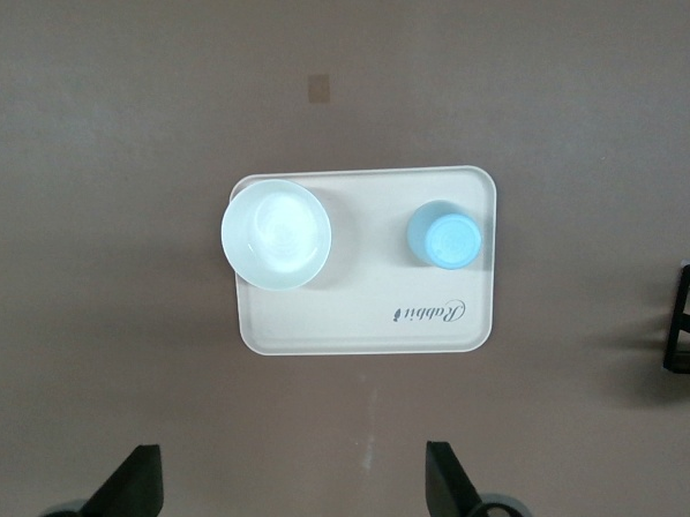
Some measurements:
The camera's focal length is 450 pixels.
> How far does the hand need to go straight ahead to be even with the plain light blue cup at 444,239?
0.271 meters
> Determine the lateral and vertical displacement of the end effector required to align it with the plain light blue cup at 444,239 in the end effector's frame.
right: 0.125 meters and up: 0.079 meters
